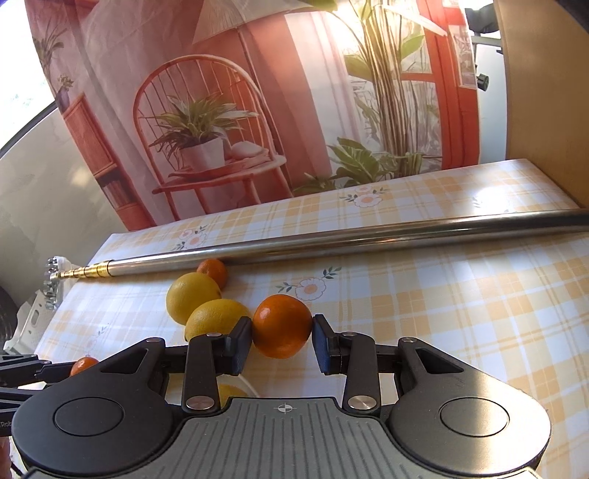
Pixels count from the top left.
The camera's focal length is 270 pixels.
### Check whether the distance from the camera to pixel [155, 210] is below 53 cm. Format: JSON
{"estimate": false}

### Distance from pixel [209, 301] to pixel [362, 367] in centimetres? Format: JSON
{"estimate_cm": 18.7}

### In the actual world, pixel [155, 210] is how far from pixel [46, 235] in centimetres? Format: JSON
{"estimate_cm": 71.2}

### How much is the distance from pixel [68, 170] to pixel [342, 320] in centimetres? Format: JSON
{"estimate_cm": 131.6}

### What's the distance from my viewpoint to pixel [342, 320] in centimetres? Format: JSON
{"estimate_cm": 23.7}

### which one is more distant pixel [68, 170] or pixel [362, 367]
Format: JSON
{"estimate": "pixel [68, 170]"}

### What's the camera depth reading for pixel [138, 157] in centimetres? Format: JSON
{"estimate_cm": 74.9}

### the depth at pixel [209, 301] in centimetres? Format: JSON
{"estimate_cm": 23.8}

